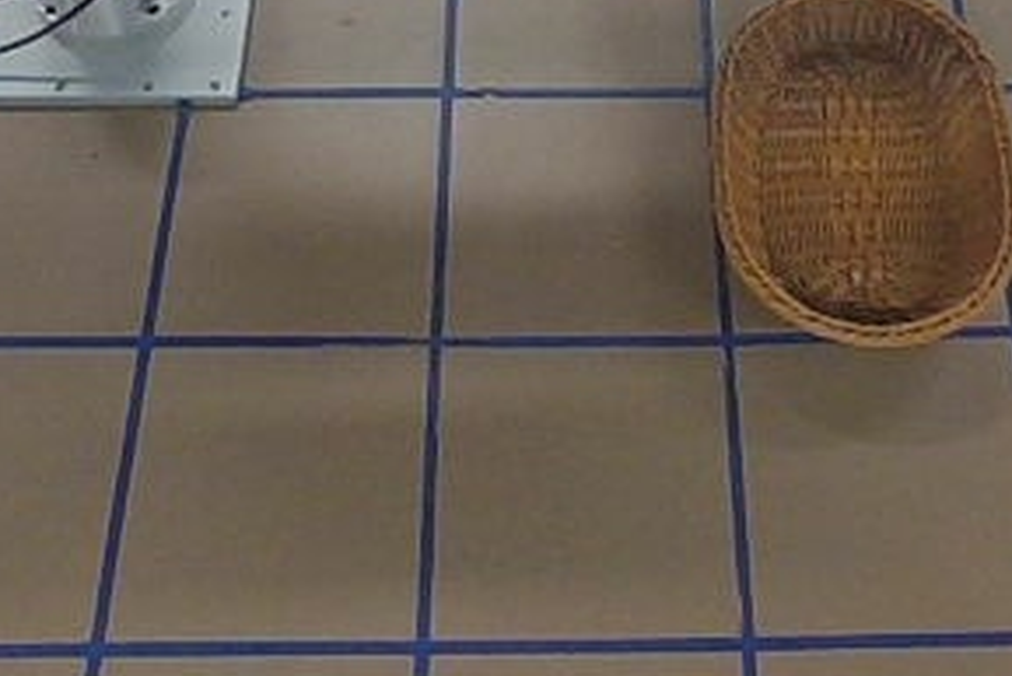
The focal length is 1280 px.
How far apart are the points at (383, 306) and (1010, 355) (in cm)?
52.0
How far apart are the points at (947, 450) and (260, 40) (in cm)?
70.9
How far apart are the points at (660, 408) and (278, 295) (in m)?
0.334
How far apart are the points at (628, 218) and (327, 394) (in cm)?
29.4
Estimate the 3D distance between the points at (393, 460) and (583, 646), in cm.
20.3
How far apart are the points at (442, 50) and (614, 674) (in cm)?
56.9
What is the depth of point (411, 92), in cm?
118.3
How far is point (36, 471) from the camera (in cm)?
101.2
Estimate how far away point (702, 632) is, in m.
0.951
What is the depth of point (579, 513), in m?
0.996
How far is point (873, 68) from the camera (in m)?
1.173
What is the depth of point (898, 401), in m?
1.035
